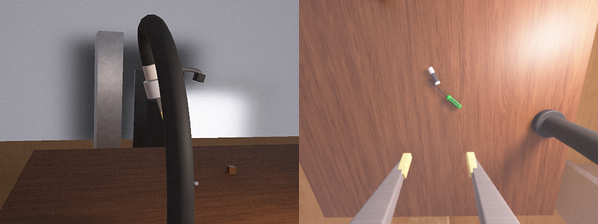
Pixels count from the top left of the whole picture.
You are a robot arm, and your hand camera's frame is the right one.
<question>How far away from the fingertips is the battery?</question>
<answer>9.5 inches</answer>
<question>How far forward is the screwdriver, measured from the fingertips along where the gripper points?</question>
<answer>8.5 inches</answer>
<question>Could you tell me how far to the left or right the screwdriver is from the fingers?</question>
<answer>right: 0.8 inches</answer>
